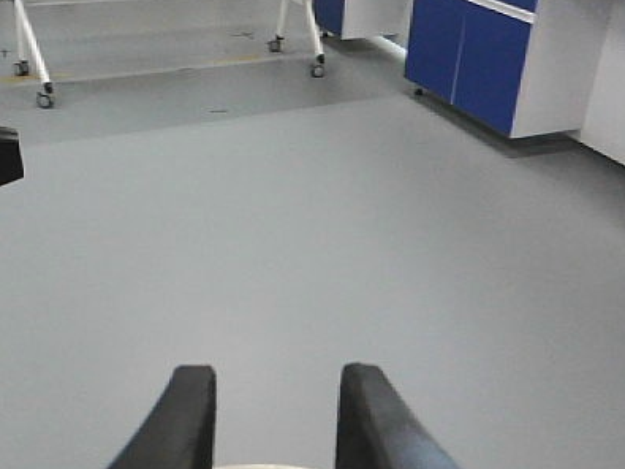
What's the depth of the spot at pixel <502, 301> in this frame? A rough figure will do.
About 83 in.
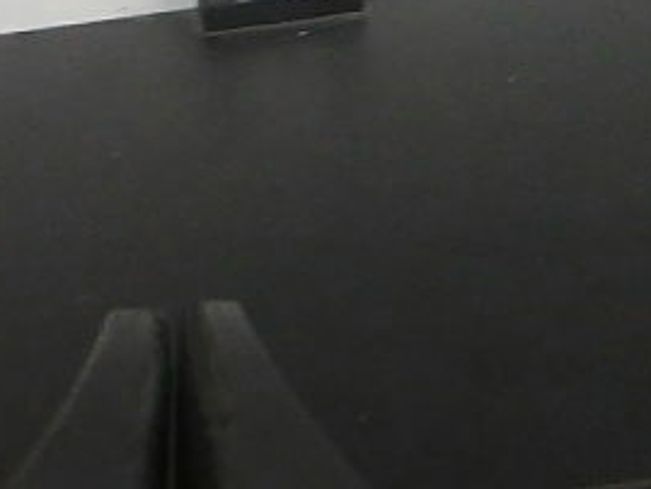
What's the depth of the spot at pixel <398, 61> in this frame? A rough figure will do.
About 37 in.
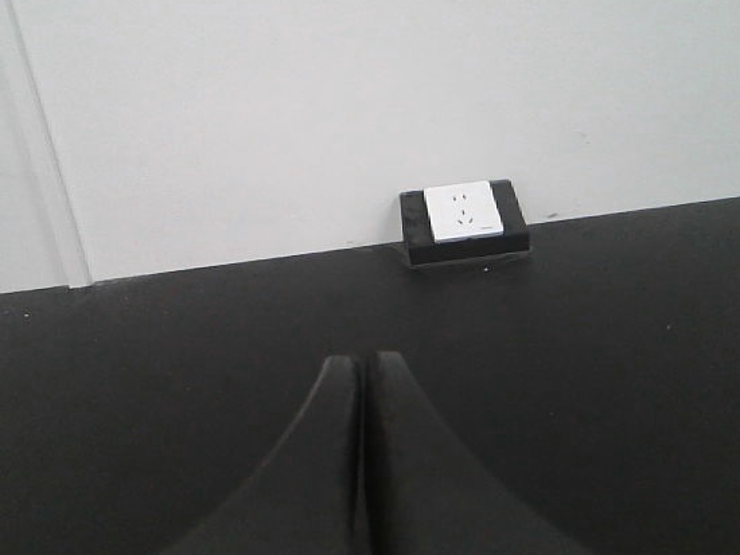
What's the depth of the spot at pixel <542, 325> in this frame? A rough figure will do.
About 25 in.
